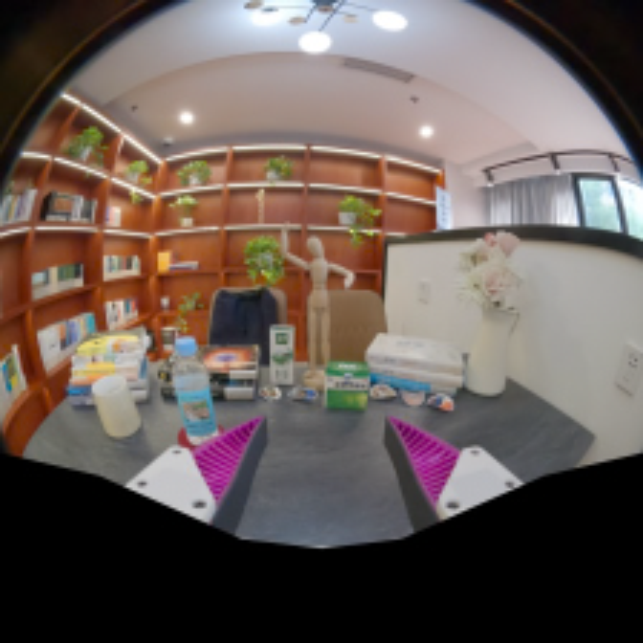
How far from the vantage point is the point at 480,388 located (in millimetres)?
482

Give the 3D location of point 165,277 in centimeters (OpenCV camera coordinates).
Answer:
(-171.3, -46.7, 229.9)

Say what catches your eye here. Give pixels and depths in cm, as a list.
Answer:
- pale translucent cup (119, 409): 28.5 cm
- red-topped box (233, 371): 49.8 cm
- colourful box (110, 357): 40.6 cm
- white container (414, 363): 51.5 cm
- grey table (317, 460): 32.3 cm
- green-and-white carton (345, 386): 44.8 cm

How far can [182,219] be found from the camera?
2.046 m

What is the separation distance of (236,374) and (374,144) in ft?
8.576

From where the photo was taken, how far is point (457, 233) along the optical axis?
0.765 metres

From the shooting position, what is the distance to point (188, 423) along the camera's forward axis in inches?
12.02

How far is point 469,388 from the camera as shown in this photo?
512 millimetres

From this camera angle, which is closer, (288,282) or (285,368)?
(285,368)

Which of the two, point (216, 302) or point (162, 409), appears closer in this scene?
point (162, 409)

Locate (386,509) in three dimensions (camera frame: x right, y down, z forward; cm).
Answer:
(7.6, 22.8, 23.0)

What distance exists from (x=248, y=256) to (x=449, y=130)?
7.578 ft

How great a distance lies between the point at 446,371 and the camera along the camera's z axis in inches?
19.29

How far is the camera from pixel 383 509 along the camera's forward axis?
229 mm

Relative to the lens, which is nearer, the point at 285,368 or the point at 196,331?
the point at 285,368

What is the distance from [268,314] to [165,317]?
6.695ft

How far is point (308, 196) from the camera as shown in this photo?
2.313 metres

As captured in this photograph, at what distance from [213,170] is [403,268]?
7.113ft
